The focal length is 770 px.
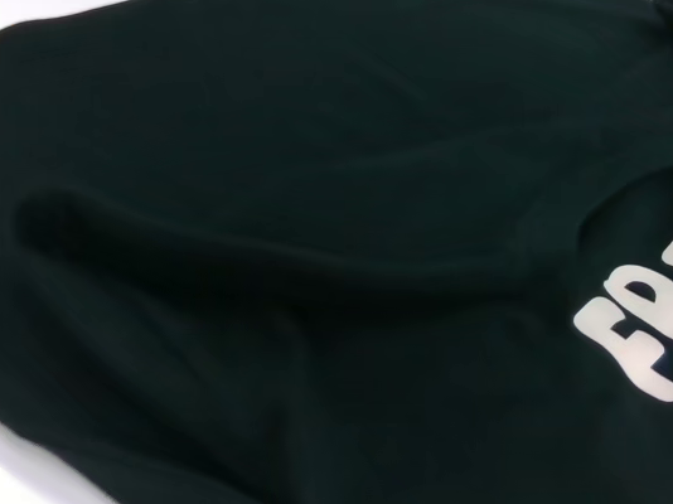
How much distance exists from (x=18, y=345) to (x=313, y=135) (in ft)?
0.57

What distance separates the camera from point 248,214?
321mm

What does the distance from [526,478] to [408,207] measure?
136mm

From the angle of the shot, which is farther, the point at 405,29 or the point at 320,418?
the point at 405,29

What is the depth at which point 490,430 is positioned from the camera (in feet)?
0.79

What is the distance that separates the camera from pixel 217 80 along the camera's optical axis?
0.40 metres

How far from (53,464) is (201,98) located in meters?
0.21

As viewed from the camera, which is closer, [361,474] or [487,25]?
[361,474]

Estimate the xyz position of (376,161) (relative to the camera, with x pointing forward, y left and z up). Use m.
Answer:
(0.356, -0.018, 0.042)

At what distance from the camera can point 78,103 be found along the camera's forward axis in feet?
1.21

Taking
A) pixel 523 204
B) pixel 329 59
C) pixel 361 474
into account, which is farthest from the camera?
pixel 329 59

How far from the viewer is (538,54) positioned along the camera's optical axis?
0.46m

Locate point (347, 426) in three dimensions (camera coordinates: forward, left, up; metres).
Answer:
(0.238, -0.003, -0.054)

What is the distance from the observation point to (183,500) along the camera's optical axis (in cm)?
21.8

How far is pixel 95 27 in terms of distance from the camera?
1.375 ft

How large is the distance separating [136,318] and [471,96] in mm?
231

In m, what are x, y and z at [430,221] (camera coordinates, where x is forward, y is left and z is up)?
(0.327, -0.040, 0.013)

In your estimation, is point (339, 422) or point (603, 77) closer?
point (339, 422)

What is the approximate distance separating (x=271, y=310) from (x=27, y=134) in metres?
0.15

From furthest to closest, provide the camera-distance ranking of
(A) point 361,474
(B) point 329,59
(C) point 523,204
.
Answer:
(B) point 329,59 → (C) point 523,204 → (A) point 361,474

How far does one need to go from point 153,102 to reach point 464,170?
0.15 meters

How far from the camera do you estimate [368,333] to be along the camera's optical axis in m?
0.27

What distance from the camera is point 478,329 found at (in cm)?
27.3
